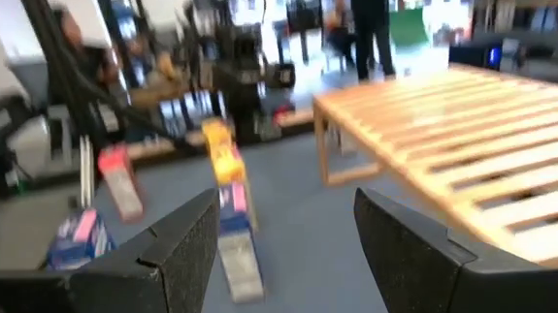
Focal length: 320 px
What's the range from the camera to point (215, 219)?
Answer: Approx. 3.9 inches
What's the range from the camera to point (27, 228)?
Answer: Approx. 23.7 inches
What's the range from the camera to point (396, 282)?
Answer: Approx. 3.2 inches
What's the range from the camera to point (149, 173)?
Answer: Approx. 28.9 inches
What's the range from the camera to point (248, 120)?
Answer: Approx. 30.3 inches
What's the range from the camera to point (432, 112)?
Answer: Approx. 15.1 inches
